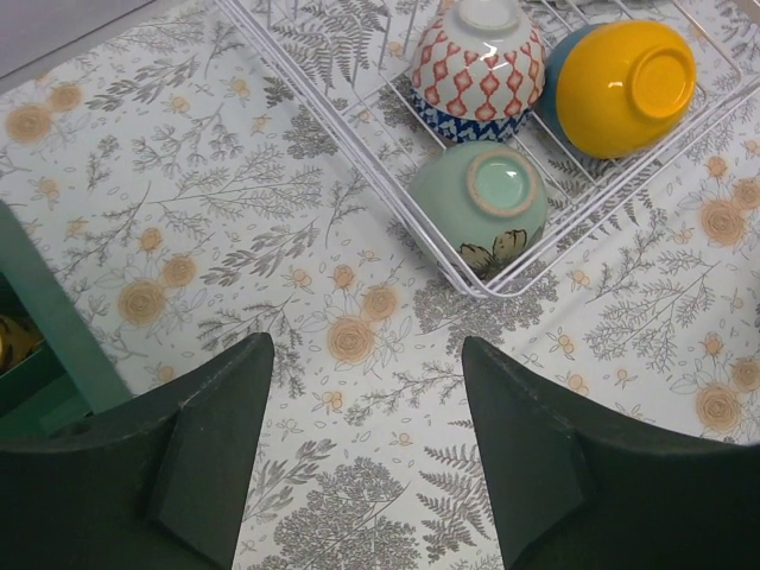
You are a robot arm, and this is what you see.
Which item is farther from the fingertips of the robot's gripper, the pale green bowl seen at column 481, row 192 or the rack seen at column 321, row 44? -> rack
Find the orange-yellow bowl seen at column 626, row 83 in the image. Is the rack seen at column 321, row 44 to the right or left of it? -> left
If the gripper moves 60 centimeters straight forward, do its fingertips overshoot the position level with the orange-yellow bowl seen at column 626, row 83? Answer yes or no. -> Yes.
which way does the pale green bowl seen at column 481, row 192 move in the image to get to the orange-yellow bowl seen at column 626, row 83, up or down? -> up
